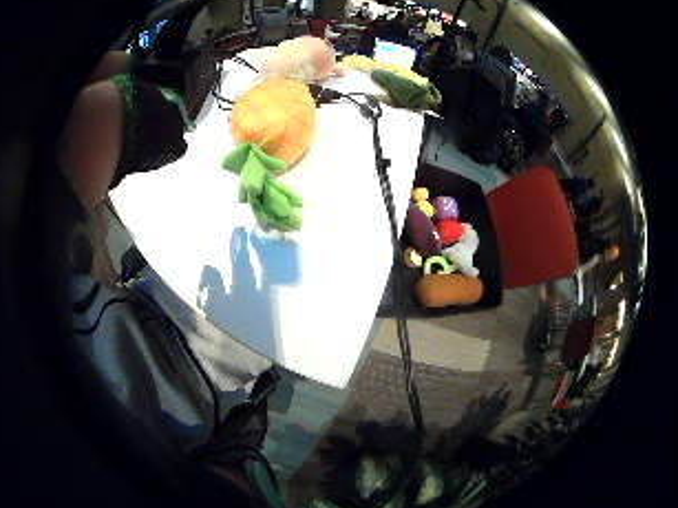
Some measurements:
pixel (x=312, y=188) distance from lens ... 16.2 centimetres
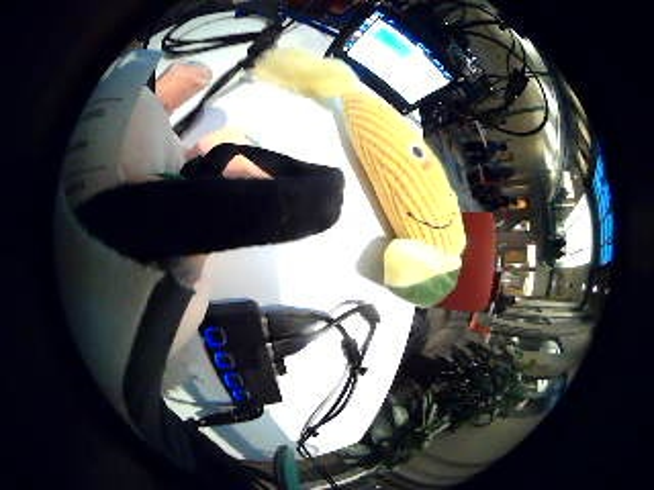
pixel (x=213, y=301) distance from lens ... 7.3 centimetres
